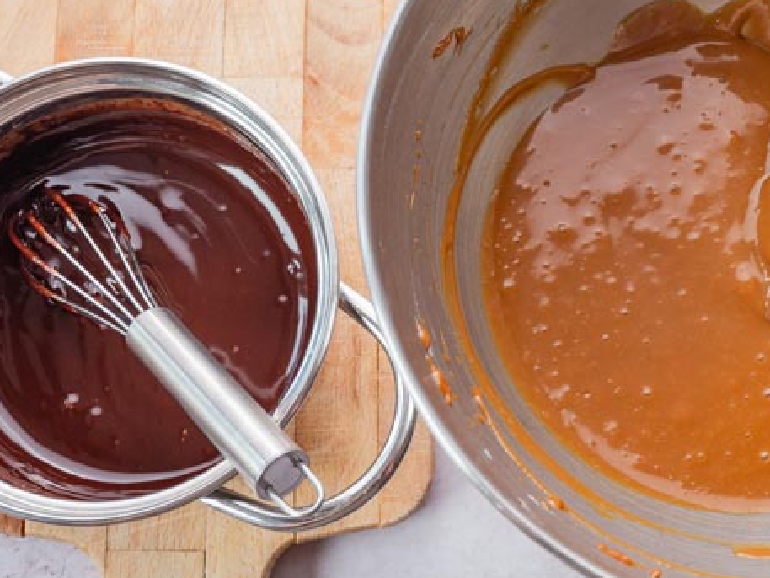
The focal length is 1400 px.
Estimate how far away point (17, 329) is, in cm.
52.4
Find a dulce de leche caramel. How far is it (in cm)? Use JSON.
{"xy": [691, 272], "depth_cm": 51.3}
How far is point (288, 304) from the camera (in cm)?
51.6
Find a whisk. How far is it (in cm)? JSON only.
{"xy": [152, 334], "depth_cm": 47.8}
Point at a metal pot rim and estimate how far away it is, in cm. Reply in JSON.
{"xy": [27, 107], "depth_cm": 50.9}
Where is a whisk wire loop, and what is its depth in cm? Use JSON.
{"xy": [83, 277], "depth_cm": 52.3}
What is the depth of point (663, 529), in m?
0.496
